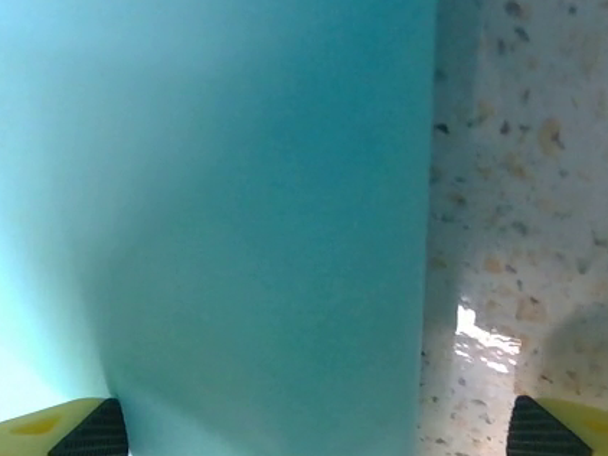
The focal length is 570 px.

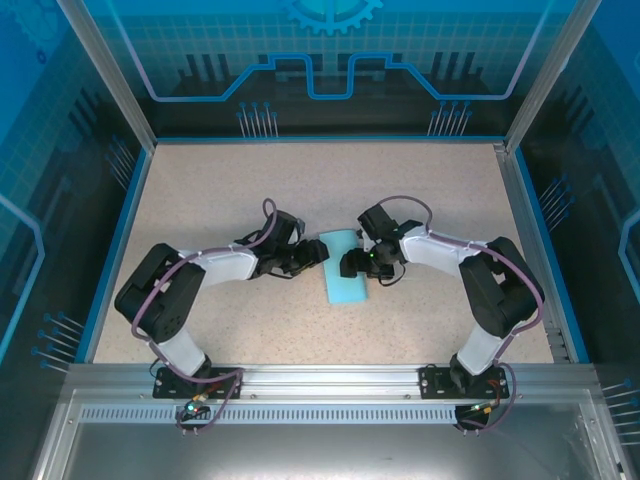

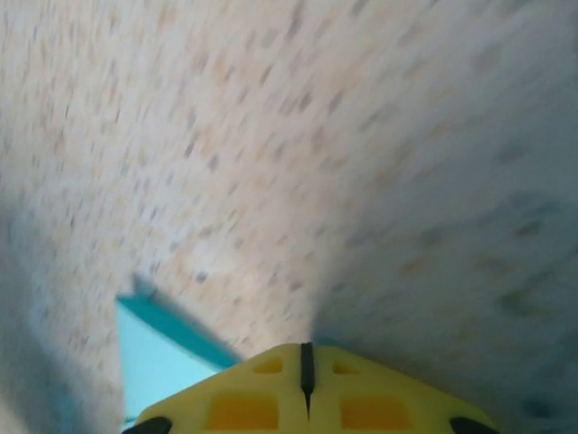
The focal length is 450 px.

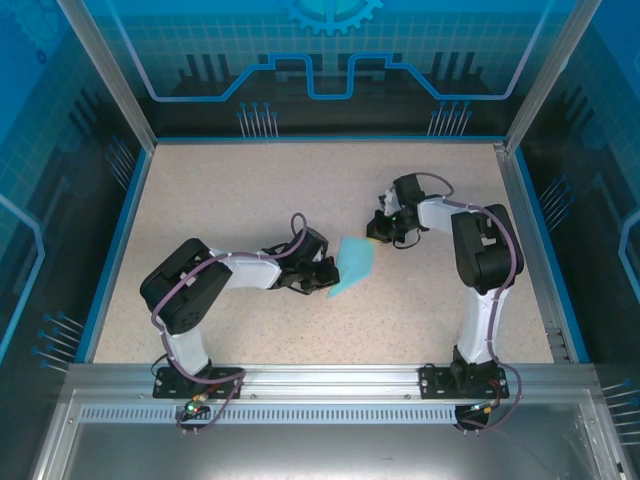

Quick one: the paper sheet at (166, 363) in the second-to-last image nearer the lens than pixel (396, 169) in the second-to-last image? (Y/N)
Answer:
N.
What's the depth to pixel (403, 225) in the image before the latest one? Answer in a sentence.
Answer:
It's 7.6 centimeters away.
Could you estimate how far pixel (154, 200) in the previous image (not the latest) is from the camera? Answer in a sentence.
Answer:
The depth is 12.0 centimeters.
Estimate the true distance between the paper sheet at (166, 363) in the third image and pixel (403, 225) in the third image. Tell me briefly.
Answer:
Around 8.3 centimeters.
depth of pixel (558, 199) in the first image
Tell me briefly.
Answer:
Maybe 8.8 centimeters.
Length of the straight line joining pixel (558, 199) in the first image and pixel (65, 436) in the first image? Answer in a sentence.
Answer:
I get 8.0 centimeters.
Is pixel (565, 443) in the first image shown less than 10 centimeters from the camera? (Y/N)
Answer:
Y.
